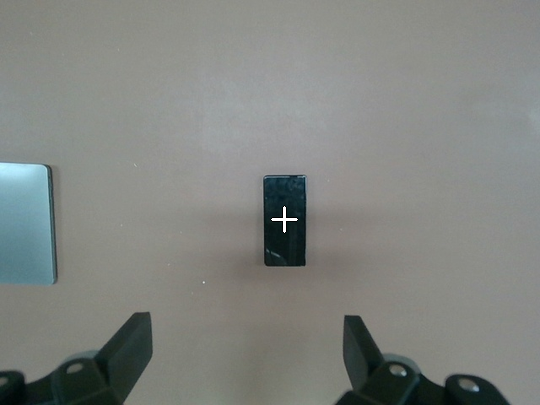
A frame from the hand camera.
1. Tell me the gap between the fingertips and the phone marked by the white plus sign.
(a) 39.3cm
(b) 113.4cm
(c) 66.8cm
a
